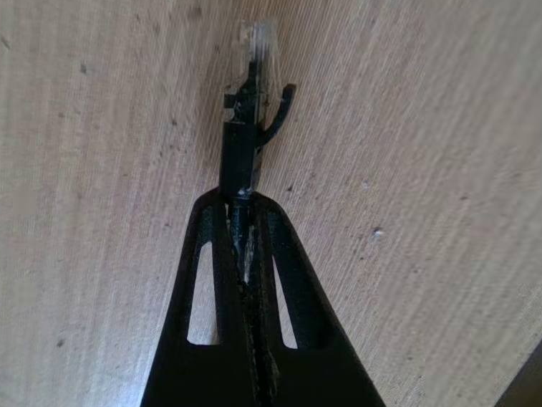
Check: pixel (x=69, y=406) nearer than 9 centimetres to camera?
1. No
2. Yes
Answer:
1.
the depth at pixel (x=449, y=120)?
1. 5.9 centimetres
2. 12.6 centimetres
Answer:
2.
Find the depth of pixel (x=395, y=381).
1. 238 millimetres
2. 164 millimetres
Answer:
2.
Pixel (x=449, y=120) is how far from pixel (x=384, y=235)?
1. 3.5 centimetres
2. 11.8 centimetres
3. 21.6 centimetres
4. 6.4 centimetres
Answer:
1.
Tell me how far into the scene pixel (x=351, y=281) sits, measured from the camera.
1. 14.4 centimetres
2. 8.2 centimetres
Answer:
1.
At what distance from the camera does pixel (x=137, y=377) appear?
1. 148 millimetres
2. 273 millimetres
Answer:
1.
